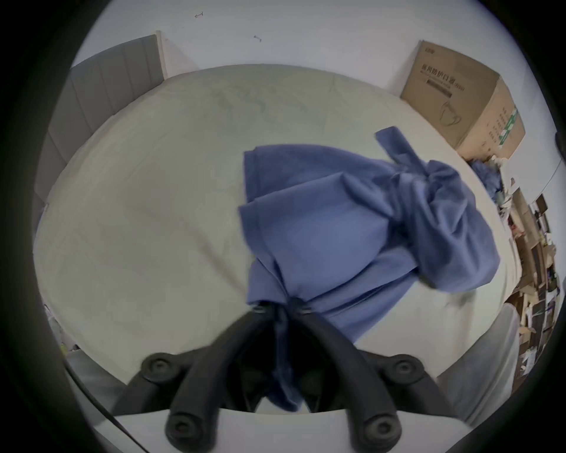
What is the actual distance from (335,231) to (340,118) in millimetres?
269

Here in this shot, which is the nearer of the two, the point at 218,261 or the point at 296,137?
the point at 218,261

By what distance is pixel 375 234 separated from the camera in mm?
151

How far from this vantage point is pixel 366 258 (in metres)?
0.140

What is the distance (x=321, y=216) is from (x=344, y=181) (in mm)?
49

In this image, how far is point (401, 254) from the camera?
0.146 meters

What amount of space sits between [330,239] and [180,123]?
0.323 meters

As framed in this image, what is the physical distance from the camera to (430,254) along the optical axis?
0.439 ft

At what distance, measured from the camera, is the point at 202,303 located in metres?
0.112

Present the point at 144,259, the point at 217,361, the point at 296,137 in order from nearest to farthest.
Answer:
the point at 217,361, the point at 144,259, the point at 296,137

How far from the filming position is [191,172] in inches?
6.87

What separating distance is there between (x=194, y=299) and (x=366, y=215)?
176 mm

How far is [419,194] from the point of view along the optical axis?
0.468ft

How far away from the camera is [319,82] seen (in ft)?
1.425

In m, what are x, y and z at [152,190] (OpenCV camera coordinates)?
(-0.157, -0.044, 0.158)

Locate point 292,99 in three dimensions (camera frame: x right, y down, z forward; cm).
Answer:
(2.1, -28.7, 30.5)

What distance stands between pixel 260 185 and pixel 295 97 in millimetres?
314

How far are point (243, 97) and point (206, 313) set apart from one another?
0.407 meters

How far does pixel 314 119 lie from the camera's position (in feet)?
0.856

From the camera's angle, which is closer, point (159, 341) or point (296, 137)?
point (159, 341)

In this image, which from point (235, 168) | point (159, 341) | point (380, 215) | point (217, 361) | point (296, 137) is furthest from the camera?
point (296, 137)

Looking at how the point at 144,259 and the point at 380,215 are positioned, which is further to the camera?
the point at 380,215

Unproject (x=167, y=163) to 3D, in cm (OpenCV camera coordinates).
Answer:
(-15.6, -8.6, 18.1)
